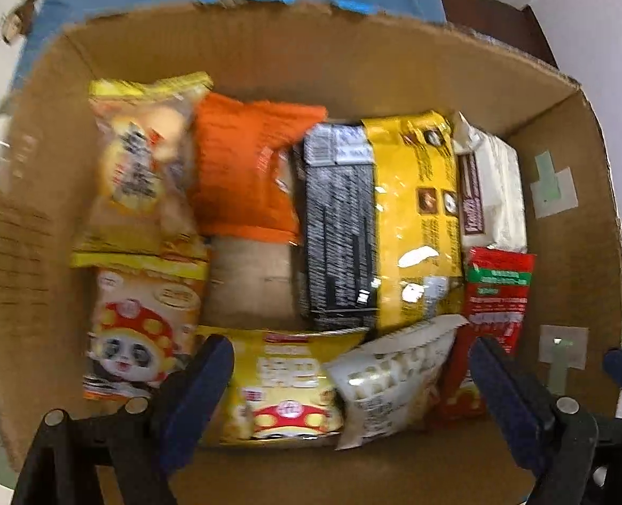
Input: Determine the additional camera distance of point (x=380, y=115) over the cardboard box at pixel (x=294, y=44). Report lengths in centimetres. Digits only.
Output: 6.7
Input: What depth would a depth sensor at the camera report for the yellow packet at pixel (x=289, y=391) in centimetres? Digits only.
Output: 15.8
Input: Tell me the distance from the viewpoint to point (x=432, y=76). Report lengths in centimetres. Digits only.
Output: 16.8
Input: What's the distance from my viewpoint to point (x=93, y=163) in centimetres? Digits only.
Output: 17.6
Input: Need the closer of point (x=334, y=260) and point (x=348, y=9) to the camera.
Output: point (x=348, y=9)
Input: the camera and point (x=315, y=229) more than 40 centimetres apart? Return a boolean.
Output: false
